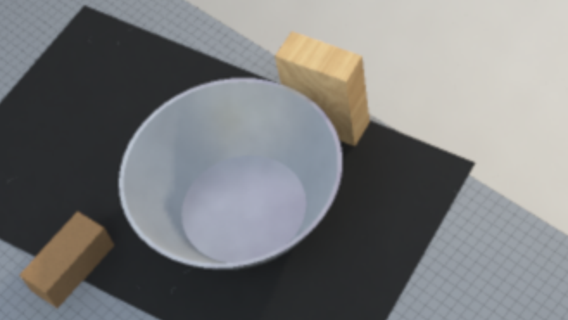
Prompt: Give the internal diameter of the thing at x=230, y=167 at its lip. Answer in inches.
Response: 8.0

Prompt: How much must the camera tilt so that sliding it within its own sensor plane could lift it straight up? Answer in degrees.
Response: 56

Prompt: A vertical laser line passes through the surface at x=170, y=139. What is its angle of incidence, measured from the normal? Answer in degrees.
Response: 63

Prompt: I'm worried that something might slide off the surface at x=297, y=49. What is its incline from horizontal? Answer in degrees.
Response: 0

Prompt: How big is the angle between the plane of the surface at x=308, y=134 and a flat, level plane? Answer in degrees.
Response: 62

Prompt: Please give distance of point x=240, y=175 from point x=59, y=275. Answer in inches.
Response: 8.0

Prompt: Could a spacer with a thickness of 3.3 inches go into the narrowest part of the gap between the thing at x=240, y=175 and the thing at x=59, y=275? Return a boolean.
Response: false

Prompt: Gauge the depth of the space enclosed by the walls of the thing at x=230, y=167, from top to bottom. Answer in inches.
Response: 2.9

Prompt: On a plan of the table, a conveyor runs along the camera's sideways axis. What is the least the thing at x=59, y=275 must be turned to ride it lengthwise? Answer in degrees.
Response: 53

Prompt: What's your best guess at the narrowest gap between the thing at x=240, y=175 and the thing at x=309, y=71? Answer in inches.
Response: 0.4

